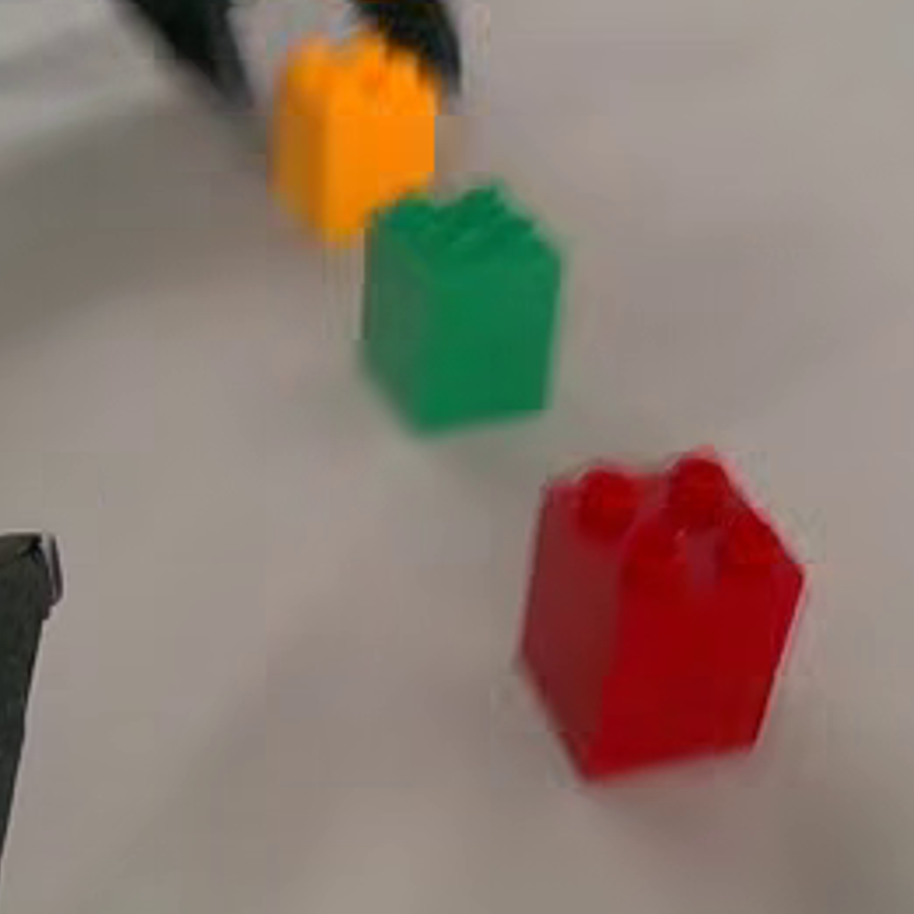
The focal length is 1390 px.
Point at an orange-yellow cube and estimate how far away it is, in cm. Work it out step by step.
Location: (355, 120)
Edges: (355, 40), (355, 239)
Size in the image = 239 − 40 = 199 px
Physical size ≈ 5.0 cm
Depth = focal length × physical size ÷ size in the image = 1390 × 5.0 ÷ 199 = 34.9 cm
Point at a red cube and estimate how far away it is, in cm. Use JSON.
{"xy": [667, 586], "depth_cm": 20.1}
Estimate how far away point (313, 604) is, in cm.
24.8
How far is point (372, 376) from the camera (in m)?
0.310
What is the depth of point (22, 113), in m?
0.414
